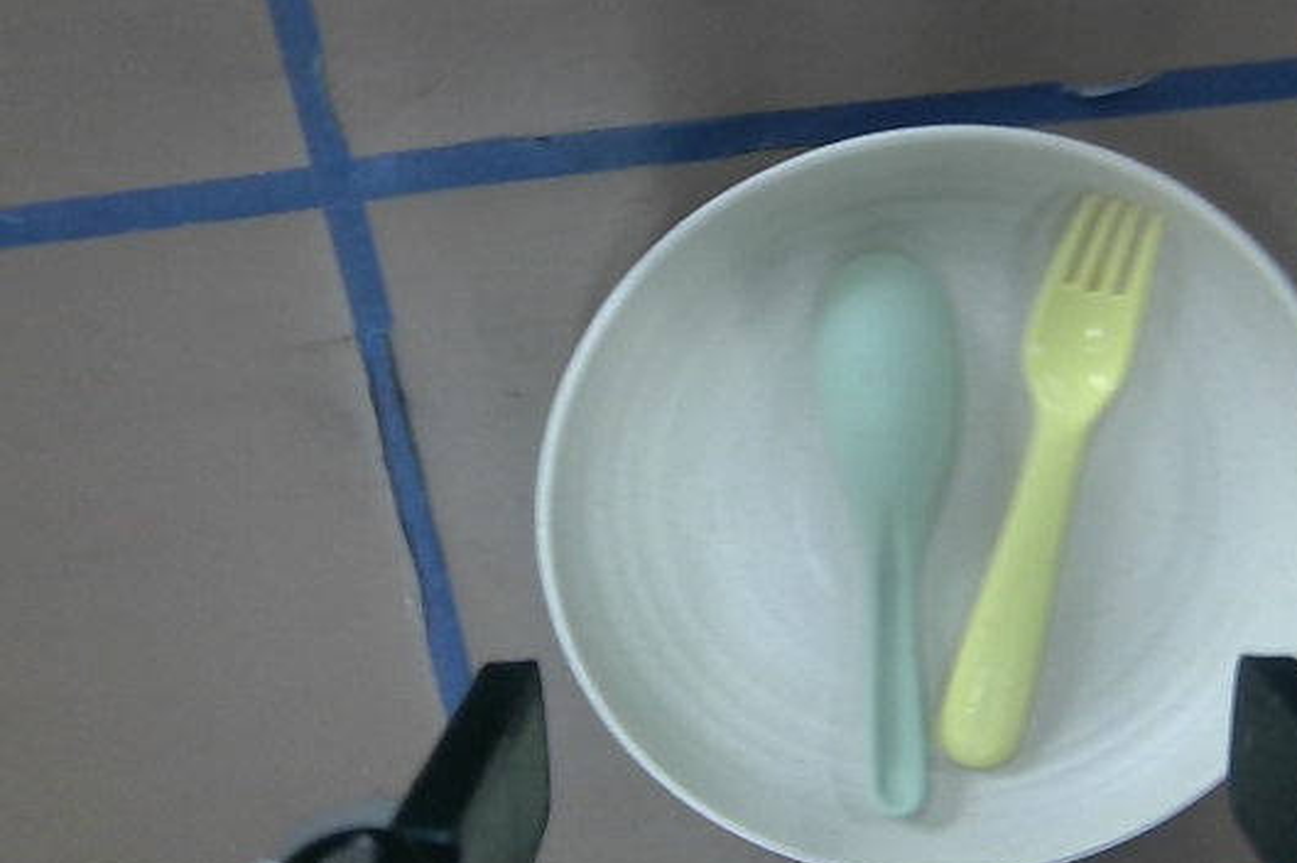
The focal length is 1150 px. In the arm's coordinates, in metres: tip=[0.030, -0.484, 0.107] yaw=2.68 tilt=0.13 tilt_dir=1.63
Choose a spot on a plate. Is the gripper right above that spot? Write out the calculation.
Plate: pixel (699, 552)
Going straight down, the gripper lands at: (826, 386)
Offset right in the picture: about -0.035 m
Offset up in the picture: about -0.046 m
Picture right, in the arm's axes = (cos(yaw), sin(yaw)) = (cos(2.68), sin(2.68)) = (-0.895, 0.445)
Picture up, in the arm's axes = (-sin(yaw), cos(yaw)) = (-0.445, -0.895)
Move = offset right * picture right + offset up * picture up = -0.035 * (-0.895, 0.445) + (-0.046) * (-0.445, -0.895) = (0.052, 0.026) m
New position = tip + move = (0.030, -0.484) + (0.052, 0.026) = (0.082, -0.458) m
Distance to move = sqrt(0.052^2 + 0.026^2) = 0.058 m
Lined up (within 0.02 m)? 0.058 >= 0.02, so no
